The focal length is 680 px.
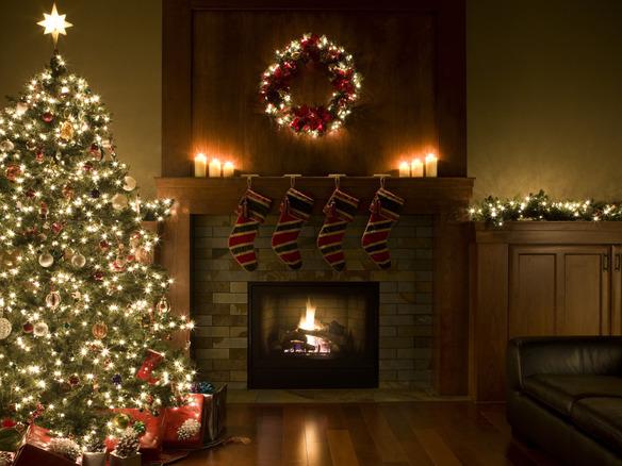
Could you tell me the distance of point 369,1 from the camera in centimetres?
540

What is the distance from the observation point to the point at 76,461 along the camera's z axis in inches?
140

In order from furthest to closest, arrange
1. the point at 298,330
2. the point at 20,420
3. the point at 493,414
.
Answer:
the point at 298,330 > the point at 493,414 > the point at 20,420

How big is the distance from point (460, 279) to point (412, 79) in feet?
5.38

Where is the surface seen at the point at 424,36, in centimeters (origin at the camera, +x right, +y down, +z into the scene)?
(91, -157, 543)

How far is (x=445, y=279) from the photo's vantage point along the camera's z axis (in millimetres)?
5223

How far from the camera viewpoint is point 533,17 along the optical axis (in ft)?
18.3

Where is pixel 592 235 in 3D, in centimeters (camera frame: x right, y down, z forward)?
(209, 2, 496)

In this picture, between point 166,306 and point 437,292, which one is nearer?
point 166,306

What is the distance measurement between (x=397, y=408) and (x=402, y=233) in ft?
4.69

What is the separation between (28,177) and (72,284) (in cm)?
62

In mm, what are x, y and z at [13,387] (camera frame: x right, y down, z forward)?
(-1528, 797, 3595)

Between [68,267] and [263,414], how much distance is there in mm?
1759

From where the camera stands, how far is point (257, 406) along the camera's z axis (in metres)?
4.94

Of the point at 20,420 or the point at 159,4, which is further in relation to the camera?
the point at 159,4

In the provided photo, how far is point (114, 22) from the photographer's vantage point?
220 inches

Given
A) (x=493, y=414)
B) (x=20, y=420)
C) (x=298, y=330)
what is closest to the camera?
(x=20, y=420)

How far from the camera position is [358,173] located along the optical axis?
5.43 m

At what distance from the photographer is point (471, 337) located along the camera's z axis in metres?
5.10

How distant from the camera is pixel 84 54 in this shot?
5578 millimetres

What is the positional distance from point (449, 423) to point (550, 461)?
2.89 ft

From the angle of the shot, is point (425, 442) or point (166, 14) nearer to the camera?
point (425, 442)

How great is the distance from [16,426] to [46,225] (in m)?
1.08
